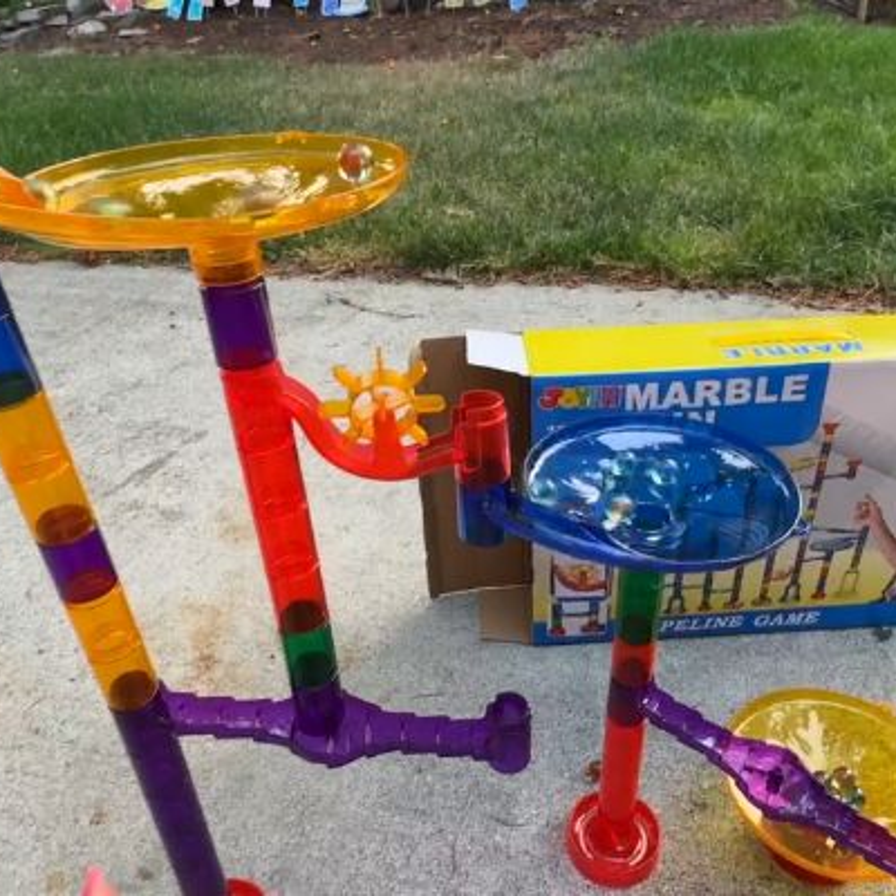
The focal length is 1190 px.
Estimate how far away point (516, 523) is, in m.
0.461
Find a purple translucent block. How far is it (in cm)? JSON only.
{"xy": [364, 731], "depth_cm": 54.0}
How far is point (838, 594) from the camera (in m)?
0.729
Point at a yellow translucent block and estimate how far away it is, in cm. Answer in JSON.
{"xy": [164, 193], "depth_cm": 45.3}
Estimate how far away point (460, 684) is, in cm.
71.5
